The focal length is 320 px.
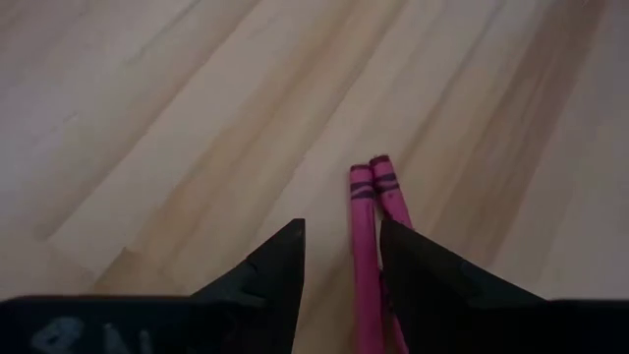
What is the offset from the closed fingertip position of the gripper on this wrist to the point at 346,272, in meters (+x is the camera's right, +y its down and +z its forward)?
(0.001, 0.015, 0.007)

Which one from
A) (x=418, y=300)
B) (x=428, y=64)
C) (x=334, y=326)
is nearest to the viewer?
(x=418, y=300)

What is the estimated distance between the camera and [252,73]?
133 mm

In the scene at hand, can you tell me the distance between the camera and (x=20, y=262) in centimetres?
10.6

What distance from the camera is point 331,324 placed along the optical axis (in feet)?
0.365

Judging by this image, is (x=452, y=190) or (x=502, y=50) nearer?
(x=452, y=190)

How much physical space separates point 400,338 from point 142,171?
111mm

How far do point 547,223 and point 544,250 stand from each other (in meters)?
0.011

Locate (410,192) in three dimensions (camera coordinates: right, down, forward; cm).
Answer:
(3.7, 0.5, 12.7)

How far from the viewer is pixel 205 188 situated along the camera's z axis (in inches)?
4.67

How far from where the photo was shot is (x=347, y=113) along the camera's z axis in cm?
13.3

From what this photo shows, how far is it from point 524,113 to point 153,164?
0.519 ft

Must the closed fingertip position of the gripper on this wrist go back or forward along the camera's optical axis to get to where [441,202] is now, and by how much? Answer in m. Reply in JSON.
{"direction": "forward", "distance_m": 0.018}

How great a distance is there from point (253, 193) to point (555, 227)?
124 millimetres

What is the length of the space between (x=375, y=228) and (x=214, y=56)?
0.096 m

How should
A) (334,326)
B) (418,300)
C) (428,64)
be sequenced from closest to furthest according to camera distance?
(418,300) → (334,326) → (428,64)

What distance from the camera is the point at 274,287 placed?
6.1 centimetres

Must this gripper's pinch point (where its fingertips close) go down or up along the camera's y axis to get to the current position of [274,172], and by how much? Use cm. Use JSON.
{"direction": "up", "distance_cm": 2.2}

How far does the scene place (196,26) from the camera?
13.6cm

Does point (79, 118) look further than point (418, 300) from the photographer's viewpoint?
Yes

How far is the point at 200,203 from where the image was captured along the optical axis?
0.384ft

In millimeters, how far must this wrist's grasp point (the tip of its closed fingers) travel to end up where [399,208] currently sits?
24

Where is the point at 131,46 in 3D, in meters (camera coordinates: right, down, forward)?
(-0.076, -0.055, 0.130)

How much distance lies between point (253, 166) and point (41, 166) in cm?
7.6

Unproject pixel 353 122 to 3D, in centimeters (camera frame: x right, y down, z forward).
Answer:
(1.5, -2.4, 13.2)

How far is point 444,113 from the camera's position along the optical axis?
138 mm

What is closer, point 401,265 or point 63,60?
point 401,265
